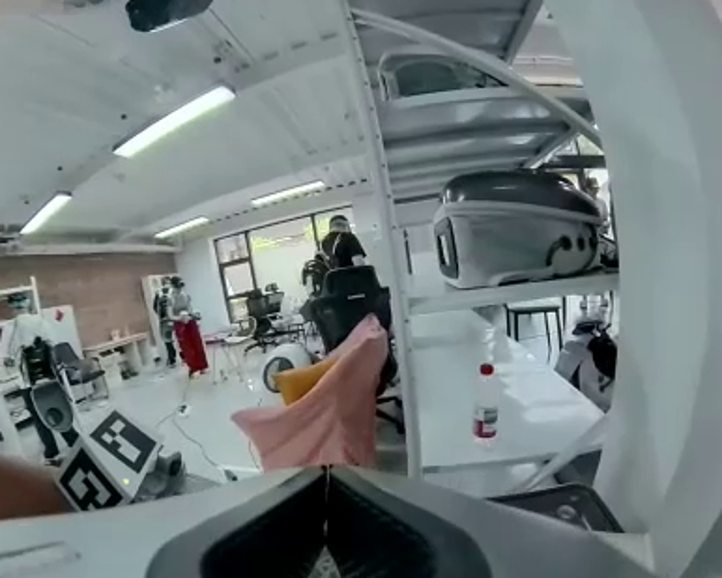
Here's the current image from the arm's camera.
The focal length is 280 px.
how far away is the surface at 505,468 from the camera in this shot
around 52.1 cm
Out of the surface at 588,285 and the surface at 242,539, which is closer in?
the surface at 242,539
Looking at this photo, what's the depth of the surface at 388,253?
around 47.2 cm
I'm trying to figure out if the surface at 395,541 or the surface at 167,476 is closer to the camera. Which?
the surface at 395,541
How far from the camera would you say the surface at 391,550 is?
around 6.0 cm
Can you estimate how far the surface at 391,550 is from the surface at 242,539?
around 4.2 cm
